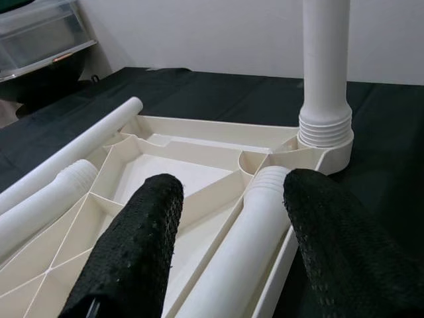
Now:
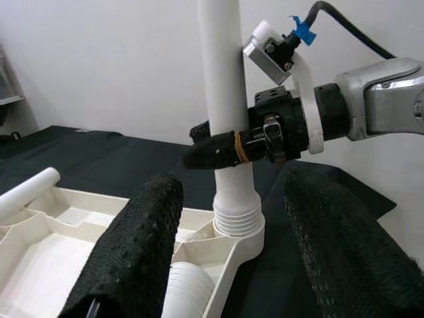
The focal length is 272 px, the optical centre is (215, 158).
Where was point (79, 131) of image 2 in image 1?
[150, 70]
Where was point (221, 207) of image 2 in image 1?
[309, 117]
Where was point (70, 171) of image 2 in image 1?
[148, 105]
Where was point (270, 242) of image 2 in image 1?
[358, 157]
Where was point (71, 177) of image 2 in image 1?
[150, 109]
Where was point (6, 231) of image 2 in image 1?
[108, 150]
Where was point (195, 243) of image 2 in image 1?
[281, 154]
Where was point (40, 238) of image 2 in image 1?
[134, 158]
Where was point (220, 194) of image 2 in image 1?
[308, 104]
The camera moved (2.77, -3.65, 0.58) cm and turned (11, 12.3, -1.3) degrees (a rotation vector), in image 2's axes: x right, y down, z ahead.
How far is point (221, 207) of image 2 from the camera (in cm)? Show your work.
In image 1: (309, 117)
Lens distortion: small
Without the rotation = (309, 117) rotated by (-11, -12.3, 1.3) degrees = (247, 172)
Disparity in y = 172 − 207 = -35 px
Pixels from centre = 172 − 158 = 14 px
Depth = (focal length × move down − pixels from centre × move ahead) ÷ disparity = (272 × (-3.65) − 14 × 0.58) ÷ (-35) = (-992.8 − 8.12) ÷ (-35) = -1000.92 ÷ (-35) = 28.6 cm
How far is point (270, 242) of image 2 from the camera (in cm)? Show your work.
In image 1: (358, 157)
Lens distortion: small
Without the rotation = (358, 157) rotated by (-11, -12.3, 1.3) degrees = (291, 210)
Disparity in y = 210 − 242 = -32 px
Pixels from centre = 210 − 158 = 52 px
Depth = (focal length × move down − pixels from centre × move ahead) ÷ disparity = (272 × (-3.65) − 52 × 0.58) ÷ (-32) = (-992.8 − 30.16) ÷ (-32) = -1022.96 ÷ (-32) = 32.0 cm
